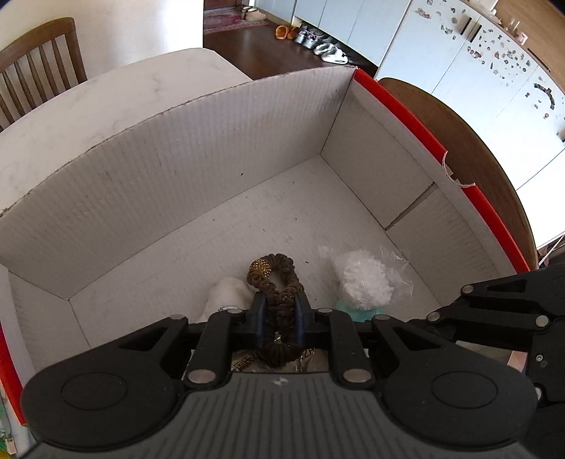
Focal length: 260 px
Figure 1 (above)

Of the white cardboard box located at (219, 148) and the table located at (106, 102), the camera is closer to the white cardboard box.
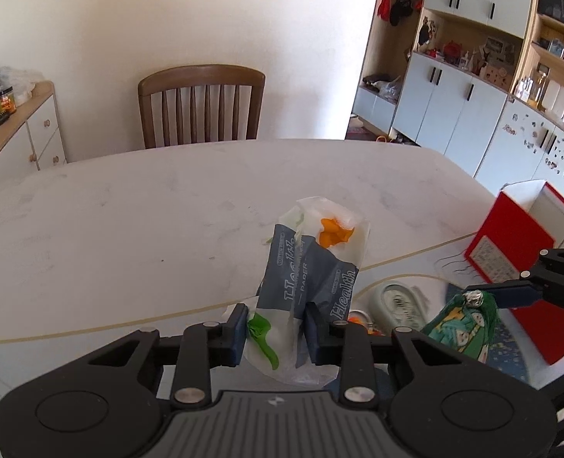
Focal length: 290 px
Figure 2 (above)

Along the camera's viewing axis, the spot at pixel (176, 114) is 95.5 centimetres out.
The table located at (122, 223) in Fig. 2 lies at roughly 29.7 centimetres from the camera.
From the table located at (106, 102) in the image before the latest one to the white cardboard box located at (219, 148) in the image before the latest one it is 23.5 centimetres.
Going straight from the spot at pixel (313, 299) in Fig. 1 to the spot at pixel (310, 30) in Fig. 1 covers 241.3 centimetres.
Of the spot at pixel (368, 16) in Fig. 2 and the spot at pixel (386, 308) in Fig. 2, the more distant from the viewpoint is the spot at pixel (368, 16) in Fig. 2.
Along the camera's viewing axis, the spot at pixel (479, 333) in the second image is 12.5 centimetres out.
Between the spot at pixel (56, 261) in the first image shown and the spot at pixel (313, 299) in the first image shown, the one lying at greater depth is the spot at pixel (313, 299) in the first image shown.
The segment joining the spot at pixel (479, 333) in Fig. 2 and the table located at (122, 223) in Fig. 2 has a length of 34.6 centimetres.
